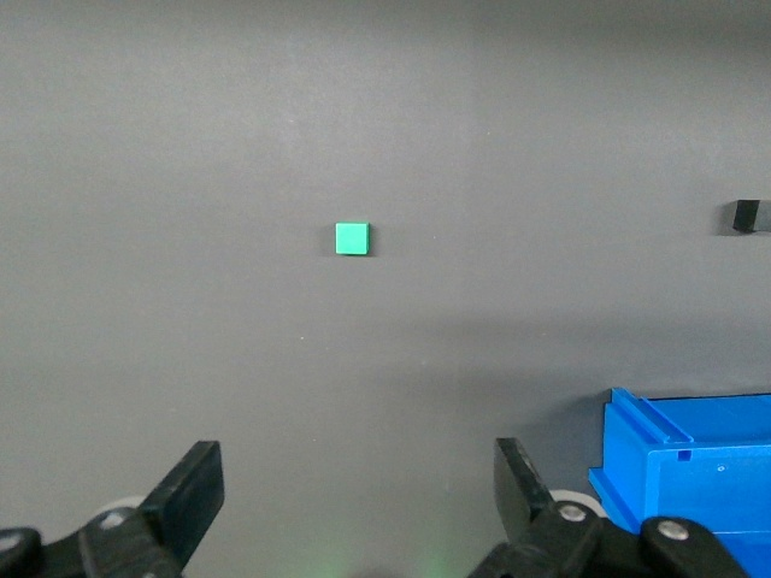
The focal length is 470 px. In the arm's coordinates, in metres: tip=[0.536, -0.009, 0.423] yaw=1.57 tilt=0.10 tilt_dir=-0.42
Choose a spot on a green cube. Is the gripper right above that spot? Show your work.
Green cube: pixel (352, 235)
Spot straight below the gripper: (394, 284)
Gap right in the image ≈ -0.049 m
Gap up in the image ≈ 0.062 m
Image right, in the arm's axes = (cos(yaw), sin(yaw)) = (cos(1.57), sin(1.57)) = (0.001, 1.000)
Image up, in the arm's axes = (-sin(yaw), cos(yaw)) = (-1.000, 0.001)
Move = gap right × image right + gap up × image up = -0.049 × (0.001, 1.000) + 0.062 × (-1.000, 0.001) = (-0.062, -0.049) m
Target = tip + move = (0.536, -0.009) + (-0.062, -0.049) = (0.474, -0.058) m
Length of the move = √((-0.062)² + (-0.049)²) = 0.079 m
Lined up (within 0.02 m)? 0.079 ≥ 0.02, so no
